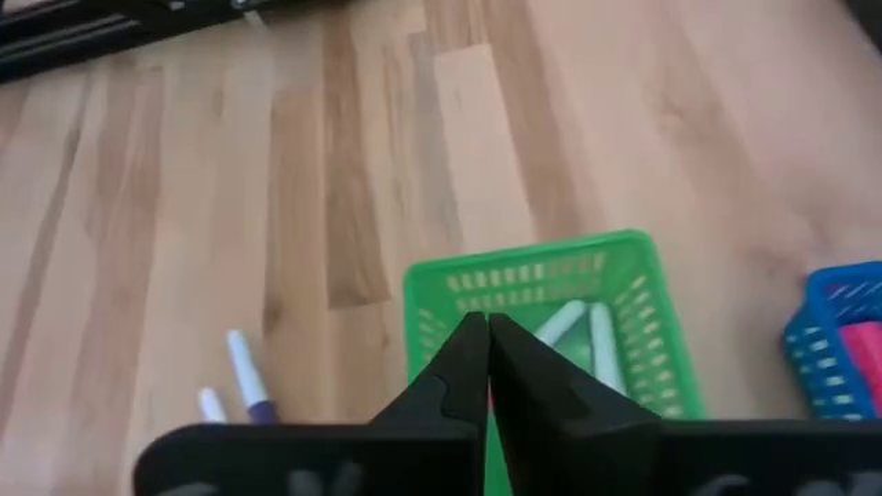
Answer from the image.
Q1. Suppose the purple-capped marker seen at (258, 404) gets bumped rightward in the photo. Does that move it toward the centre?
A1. yes

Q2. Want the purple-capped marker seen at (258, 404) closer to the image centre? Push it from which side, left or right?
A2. left

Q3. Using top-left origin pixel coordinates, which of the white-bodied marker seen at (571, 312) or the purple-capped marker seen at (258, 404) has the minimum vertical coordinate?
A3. the white-bodied marker

